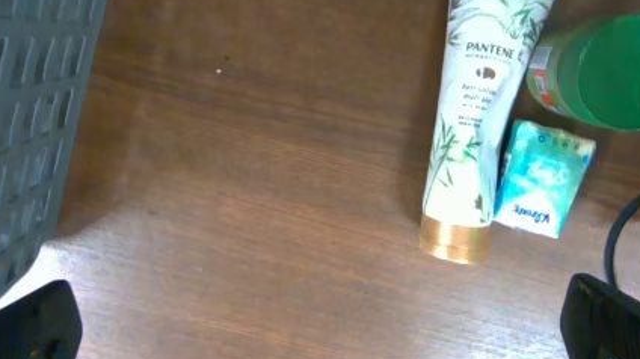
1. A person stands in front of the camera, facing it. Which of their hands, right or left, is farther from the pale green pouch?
right
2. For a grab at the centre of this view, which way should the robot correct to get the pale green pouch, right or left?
right
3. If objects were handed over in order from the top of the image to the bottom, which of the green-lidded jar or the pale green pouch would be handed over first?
the green-lidded jar
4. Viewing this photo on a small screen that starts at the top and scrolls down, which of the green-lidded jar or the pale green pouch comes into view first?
the green-lidded jar
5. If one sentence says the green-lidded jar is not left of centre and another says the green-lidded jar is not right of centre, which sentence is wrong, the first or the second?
the second
